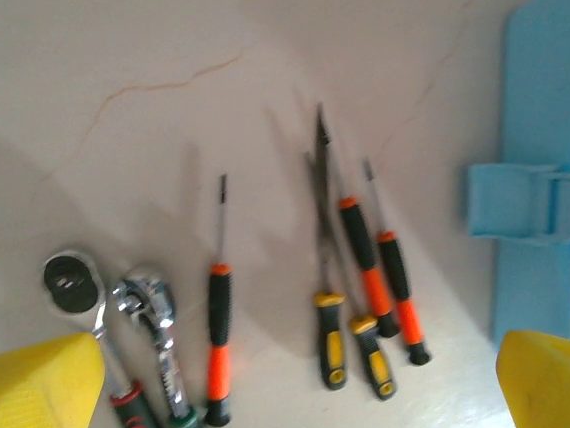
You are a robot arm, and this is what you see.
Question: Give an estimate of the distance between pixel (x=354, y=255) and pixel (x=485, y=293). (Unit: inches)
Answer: Best guess: 4.5 inches.

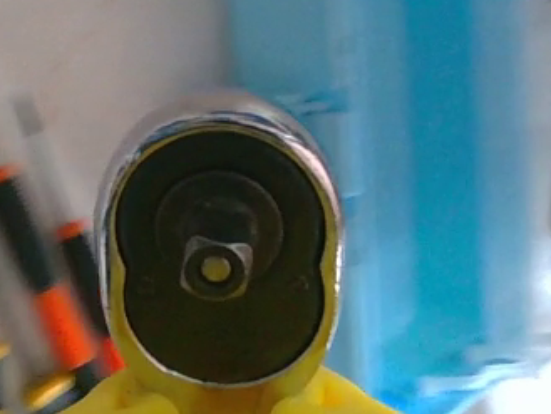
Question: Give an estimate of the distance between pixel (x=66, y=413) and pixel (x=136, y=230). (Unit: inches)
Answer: Best guess: 0.9 inches.

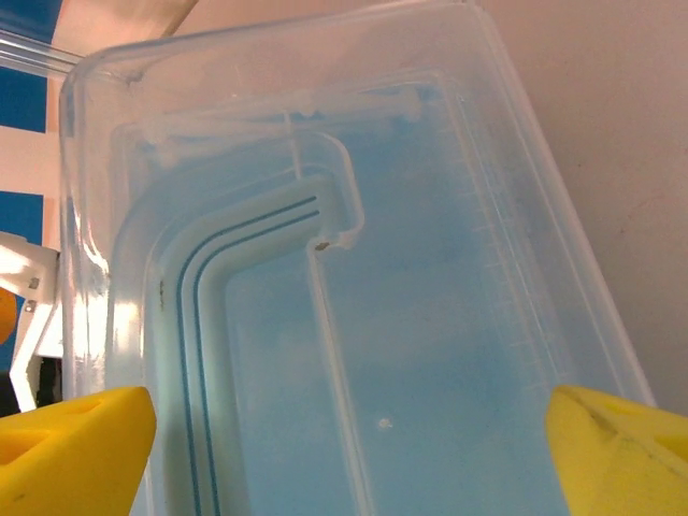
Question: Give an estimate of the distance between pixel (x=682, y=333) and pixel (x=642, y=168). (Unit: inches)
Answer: Best guess: 2.5 inches.

